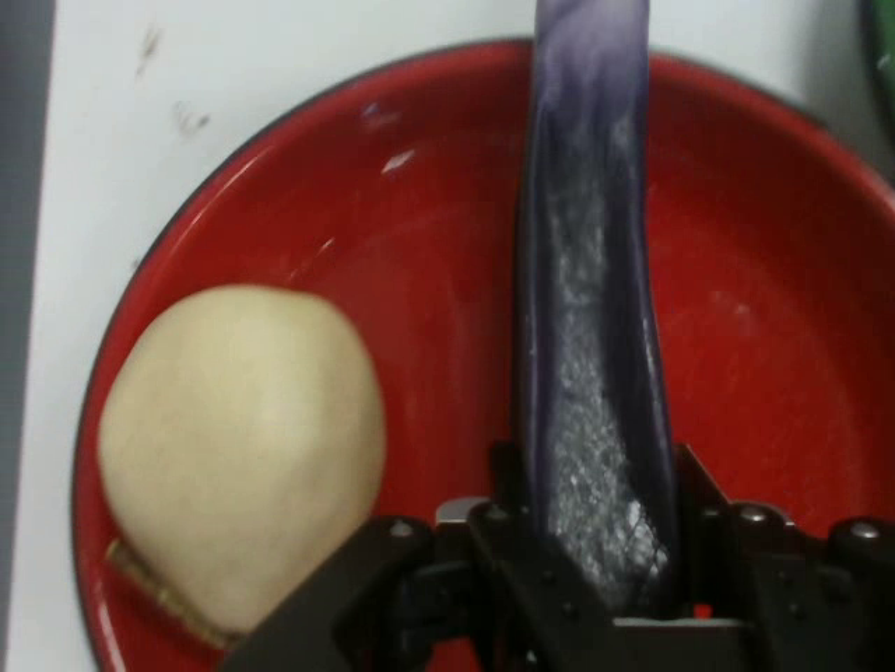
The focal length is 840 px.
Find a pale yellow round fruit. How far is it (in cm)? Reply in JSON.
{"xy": [237, 448], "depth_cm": 20.1}
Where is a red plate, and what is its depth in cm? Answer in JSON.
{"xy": [782, 280], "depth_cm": 24.0}
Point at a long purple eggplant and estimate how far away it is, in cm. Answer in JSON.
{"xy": [586, 366], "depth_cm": 17.4}
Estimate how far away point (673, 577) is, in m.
0.16
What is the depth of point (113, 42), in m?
0.31
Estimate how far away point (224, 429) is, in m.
0.20
